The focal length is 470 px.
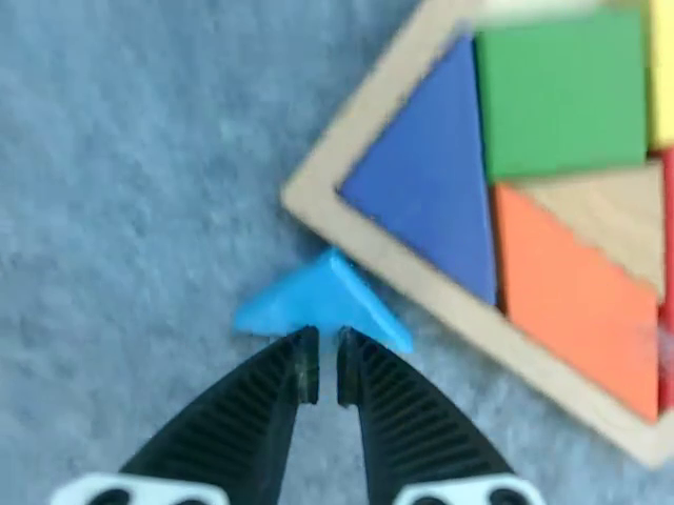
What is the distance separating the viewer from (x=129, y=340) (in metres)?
0.127

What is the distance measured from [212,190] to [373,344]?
0.055m

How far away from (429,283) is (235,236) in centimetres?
5.0

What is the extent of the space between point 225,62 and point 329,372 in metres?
0.082

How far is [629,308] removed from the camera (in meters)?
0.112

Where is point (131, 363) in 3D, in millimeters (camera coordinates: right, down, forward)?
(-59, 30, 129)

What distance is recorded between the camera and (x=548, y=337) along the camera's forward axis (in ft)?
0.379

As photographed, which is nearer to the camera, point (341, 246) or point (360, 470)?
point (341, 246)

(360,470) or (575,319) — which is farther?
(360,470)

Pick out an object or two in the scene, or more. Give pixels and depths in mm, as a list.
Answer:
- green square [558, 89]: 103 mm
- dark blue triangle [432, 178]: 107 mm
- light blue triangle [321, 305]: 116 mm
- square wooden tray [377, 106]: 105 mm

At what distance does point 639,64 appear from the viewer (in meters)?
0.101

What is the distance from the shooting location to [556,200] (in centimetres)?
10.8

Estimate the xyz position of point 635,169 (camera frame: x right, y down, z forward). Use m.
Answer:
(0.064, -0.019, 0.107)

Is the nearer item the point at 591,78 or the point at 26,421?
the point at 591,78

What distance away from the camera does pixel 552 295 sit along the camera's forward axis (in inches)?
4.42

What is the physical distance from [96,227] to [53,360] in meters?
0.040

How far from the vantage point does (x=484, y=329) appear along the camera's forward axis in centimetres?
11.6

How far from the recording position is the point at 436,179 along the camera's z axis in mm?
107
